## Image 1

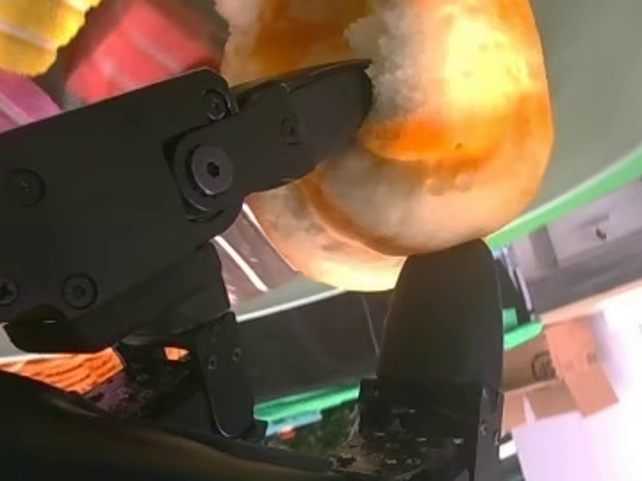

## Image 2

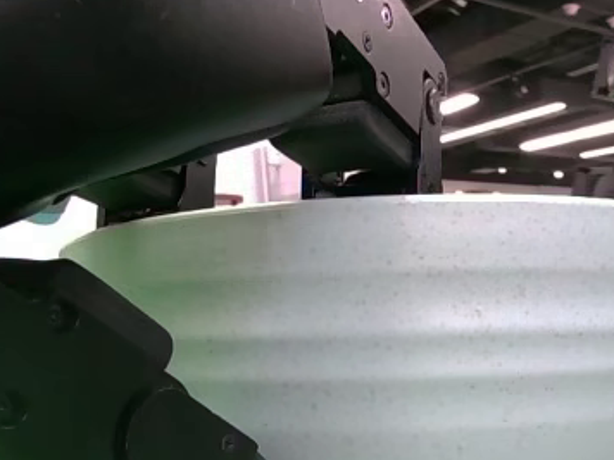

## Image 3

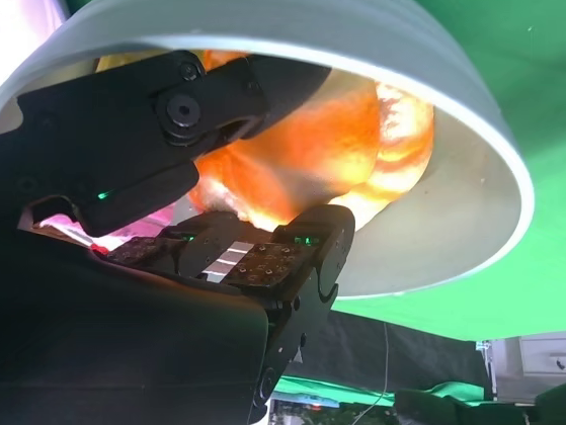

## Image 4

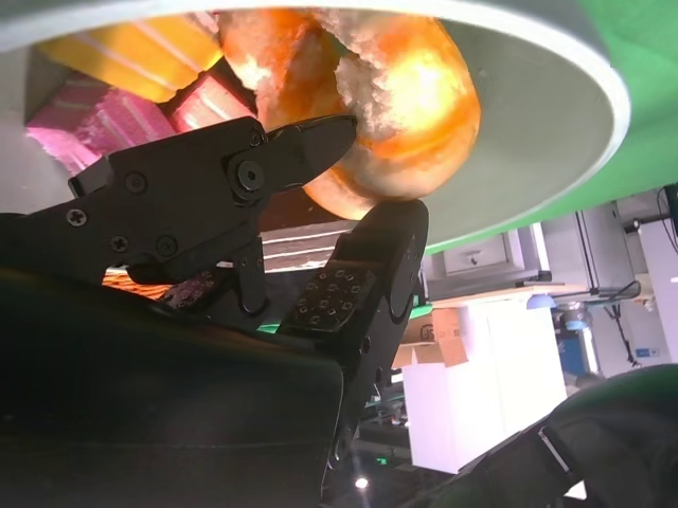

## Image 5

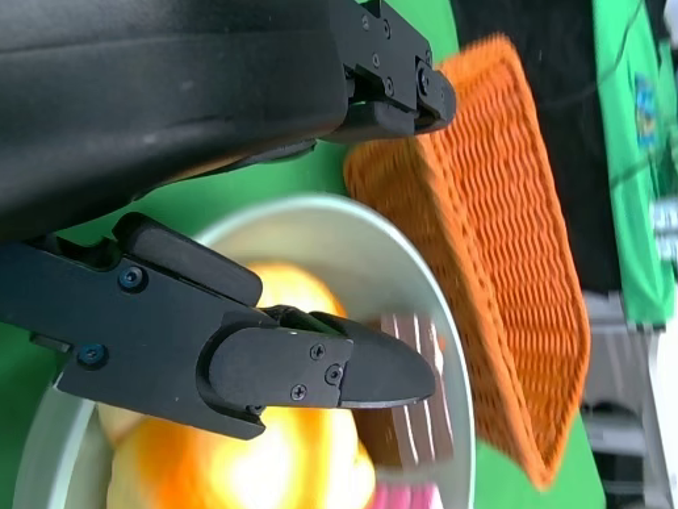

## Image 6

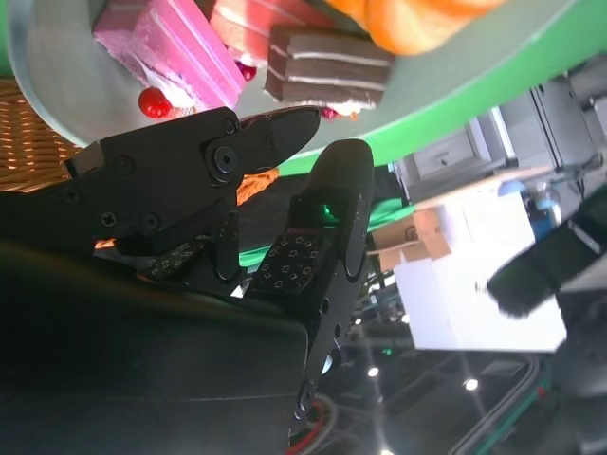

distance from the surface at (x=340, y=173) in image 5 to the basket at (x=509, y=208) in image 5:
17cm.
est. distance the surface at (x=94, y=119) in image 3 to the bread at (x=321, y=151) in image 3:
8cm.
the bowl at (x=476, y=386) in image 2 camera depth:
13cm.
